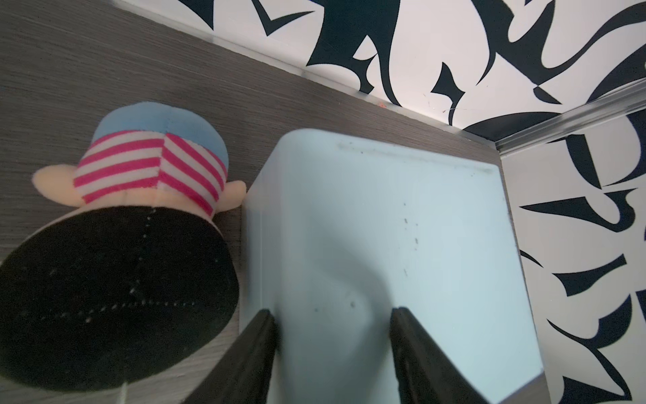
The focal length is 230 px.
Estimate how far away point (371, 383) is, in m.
0.084
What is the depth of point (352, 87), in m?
0.388
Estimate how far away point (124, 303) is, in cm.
10.6
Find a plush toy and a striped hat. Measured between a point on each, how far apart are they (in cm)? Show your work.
Plush toy: at (119, 282), depth ≈ 10.7 cm
Striped hat: at (155, 146), depth ≈ 14.9 cm
Difference in the image plane ≈ 7.0 cm
Depth difference = 14.9 - 10.7 = 4.2 cm
Distance = √(difference in the image plane² + depth difference²) = √(7.0² + 4.2²) = 8.2 cm
